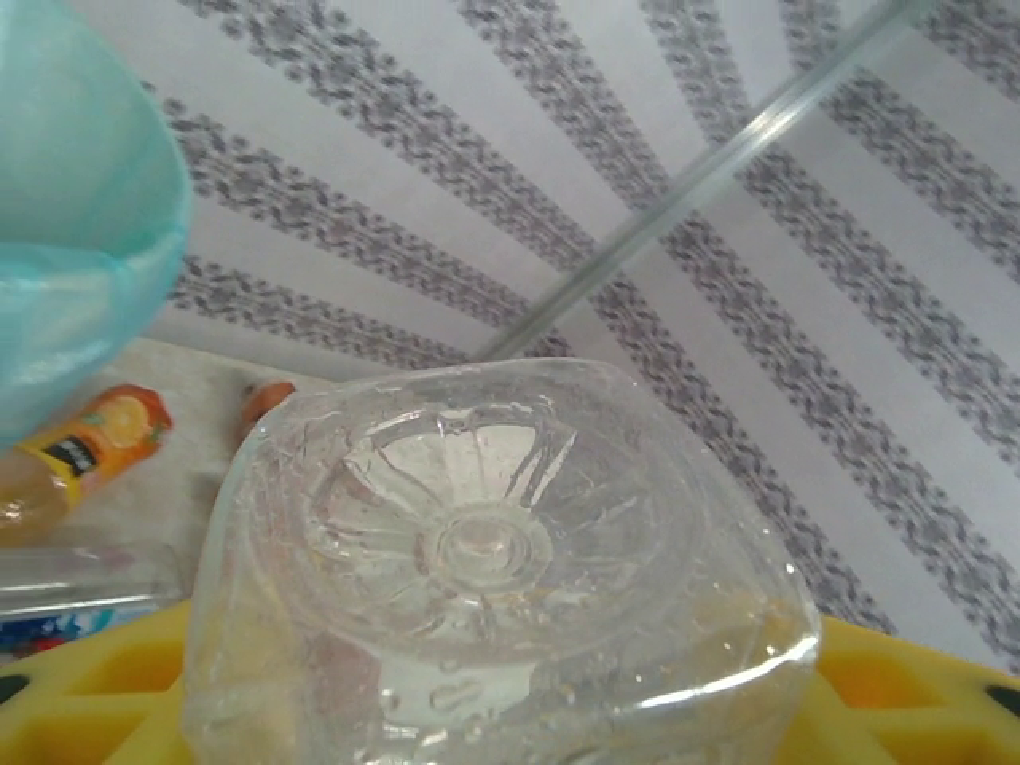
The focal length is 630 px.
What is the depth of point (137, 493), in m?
0.520
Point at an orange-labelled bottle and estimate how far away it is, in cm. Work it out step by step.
Position in the image: (58, 466)
Opposite edges: (50, 429), (93, 490)
Span in pixels = sqrt((93 - 50)^2 + (490 - 429)^2) = 75 px
True span ≈ 5.1 cm
Distance from the camera = focal length * true span / span in pixels = 630 * 5.1 / 75 = 42.8 cm
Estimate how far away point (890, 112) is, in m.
0.783
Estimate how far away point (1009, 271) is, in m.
0.699
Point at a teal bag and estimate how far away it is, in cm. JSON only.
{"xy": [93, 176], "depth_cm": 31.4}
